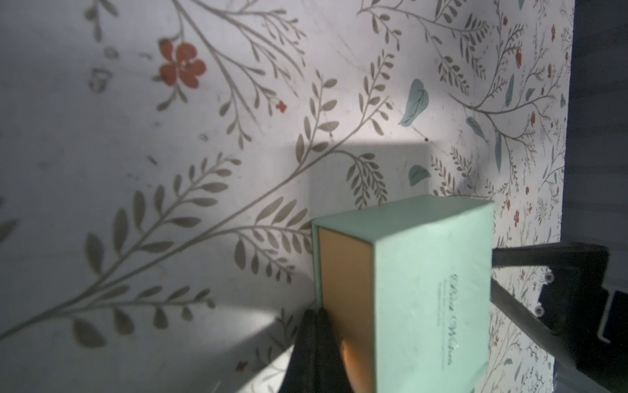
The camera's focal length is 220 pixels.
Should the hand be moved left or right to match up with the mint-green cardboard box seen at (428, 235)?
right
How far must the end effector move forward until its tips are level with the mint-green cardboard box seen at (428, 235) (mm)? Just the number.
5
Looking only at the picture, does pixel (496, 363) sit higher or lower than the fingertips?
lower
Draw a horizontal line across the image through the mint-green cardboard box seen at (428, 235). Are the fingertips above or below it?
below
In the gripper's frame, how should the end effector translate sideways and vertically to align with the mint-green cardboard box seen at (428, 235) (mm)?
43 right, 39 up
